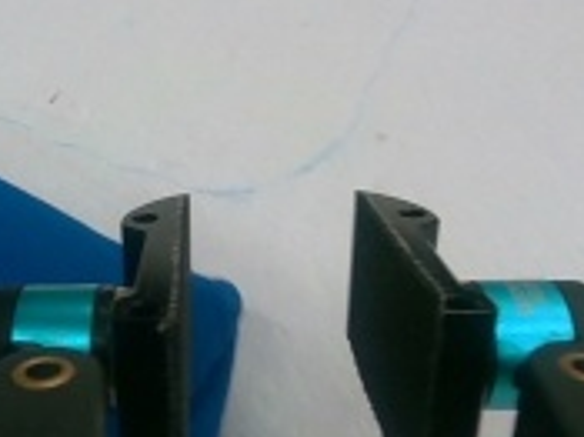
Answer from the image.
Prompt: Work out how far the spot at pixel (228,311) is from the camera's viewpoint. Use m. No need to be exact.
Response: 0.15 m

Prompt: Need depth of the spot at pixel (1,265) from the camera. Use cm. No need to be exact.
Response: 15 cm

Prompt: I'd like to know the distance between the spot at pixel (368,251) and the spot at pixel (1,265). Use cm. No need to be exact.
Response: 9 cm

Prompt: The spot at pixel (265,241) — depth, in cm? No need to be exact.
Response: 17 cm

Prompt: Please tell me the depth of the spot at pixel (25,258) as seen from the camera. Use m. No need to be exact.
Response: 0.15 m

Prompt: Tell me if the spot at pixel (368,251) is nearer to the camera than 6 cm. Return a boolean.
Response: false

